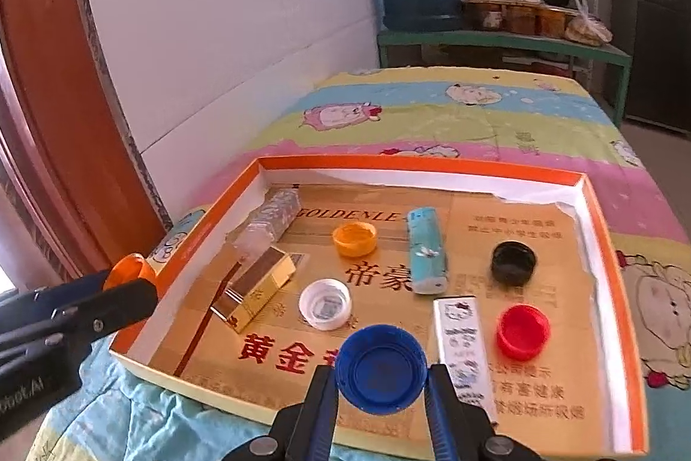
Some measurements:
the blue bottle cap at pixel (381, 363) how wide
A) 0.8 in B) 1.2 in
B
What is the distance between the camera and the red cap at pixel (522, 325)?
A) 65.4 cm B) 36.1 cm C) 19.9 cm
C
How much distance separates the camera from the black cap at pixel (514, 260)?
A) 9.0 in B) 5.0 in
A
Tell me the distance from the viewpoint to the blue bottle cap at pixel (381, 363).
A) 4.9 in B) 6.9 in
A
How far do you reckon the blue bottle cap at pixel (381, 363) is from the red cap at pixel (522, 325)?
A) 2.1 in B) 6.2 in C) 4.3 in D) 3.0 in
C
